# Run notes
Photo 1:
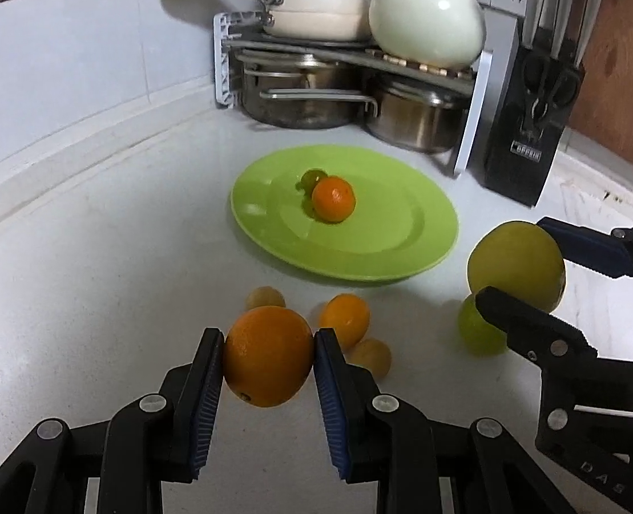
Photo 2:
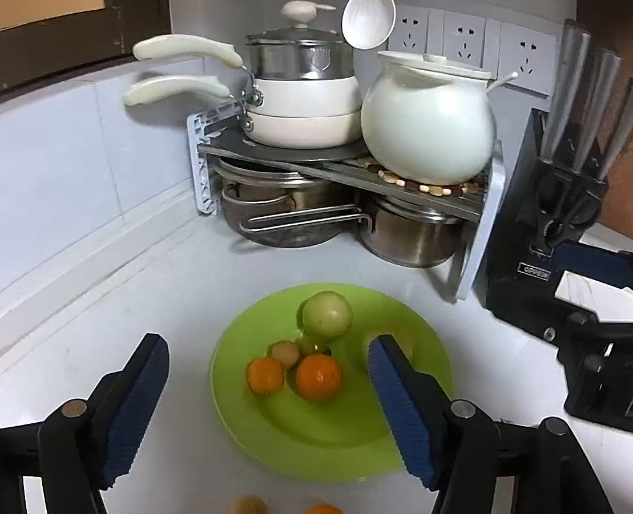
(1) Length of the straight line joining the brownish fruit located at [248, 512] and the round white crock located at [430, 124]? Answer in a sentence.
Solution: As the crow flies, the brownish fruit located at [248, 512] to the round white crock located at [430, 124] is 35.7 cm.
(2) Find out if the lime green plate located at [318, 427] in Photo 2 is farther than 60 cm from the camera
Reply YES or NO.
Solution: NO
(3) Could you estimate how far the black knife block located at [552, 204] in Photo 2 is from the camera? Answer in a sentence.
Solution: From where the picture was taken, the black knife block located at [552, 204] in Photo 2 is about 29.1 cm away.
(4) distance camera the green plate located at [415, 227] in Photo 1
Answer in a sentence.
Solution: The green plate located at [415, 227] in Photo 1 appears at a camera distance of 33.0 cm.
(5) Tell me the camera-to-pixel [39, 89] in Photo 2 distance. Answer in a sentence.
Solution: The z-distance from the camera to pixel [39, 89] in Photo 2 is 28.4 cm.
